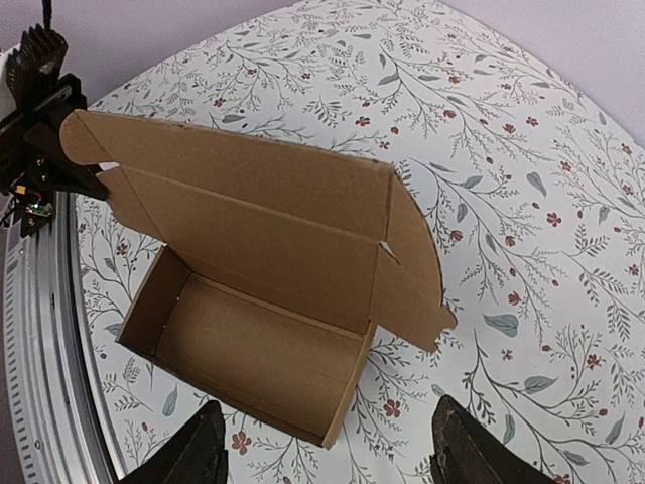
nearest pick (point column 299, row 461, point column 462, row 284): point column 299, row 461
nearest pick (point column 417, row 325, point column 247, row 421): point column 417, row 325
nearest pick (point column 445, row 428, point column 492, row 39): point column 445, row 428
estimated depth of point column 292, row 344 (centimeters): 26.5
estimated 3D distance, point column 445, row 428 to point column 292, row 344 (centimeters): 19.6
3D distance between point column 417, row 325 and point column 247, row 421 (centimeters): 16.3
